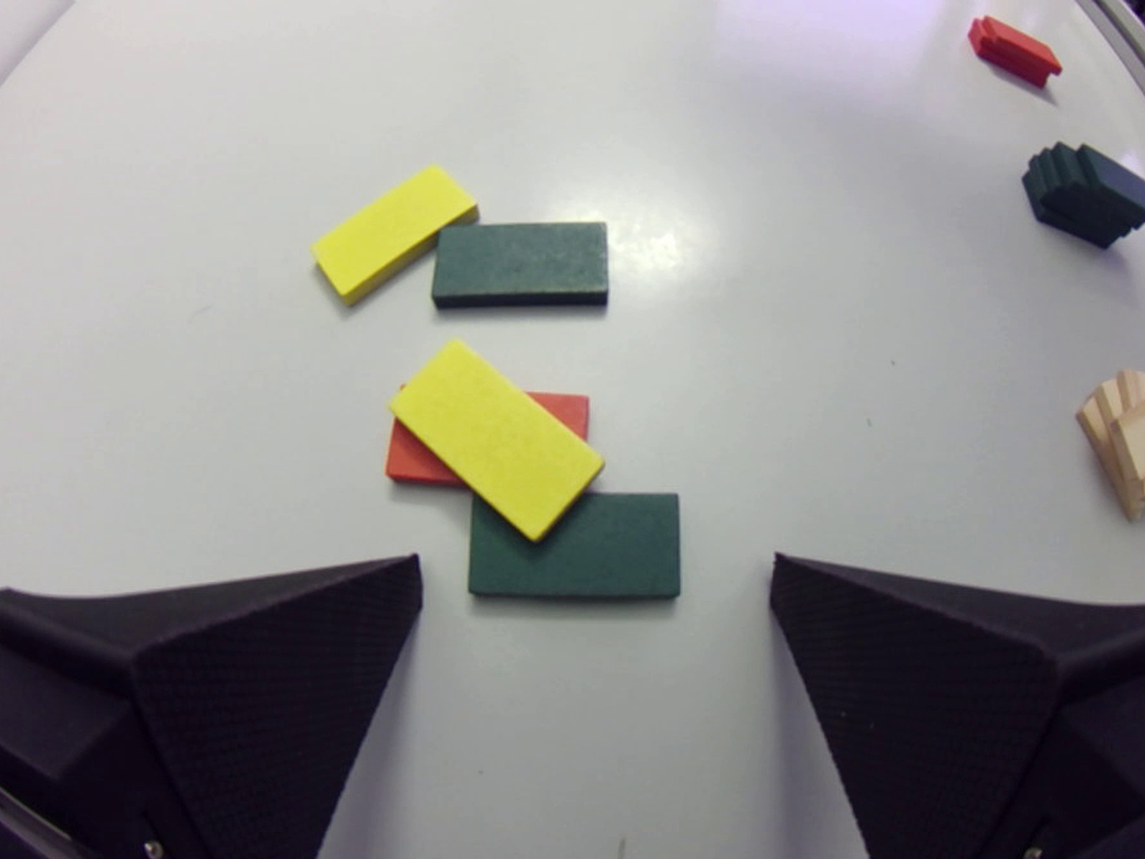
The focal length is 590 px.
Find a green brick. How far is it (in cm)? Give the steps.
Position in the image: (609, 554)
Endpoints: (470, 545), (678, 545)
Size in the image = 678 - 470 = 208 px
True size ≈ 4.1 cm
Depth = focal length * true size / size in the image = 590 * 4.1 / 208 = 11.6 cm
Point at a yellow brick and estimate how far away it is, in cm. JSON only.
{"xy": [380, 239], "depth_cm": 13.6}
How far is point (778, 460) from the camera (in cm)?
12.4
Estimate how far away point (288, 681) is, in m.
0.063
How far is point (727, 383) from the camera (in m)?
0.130
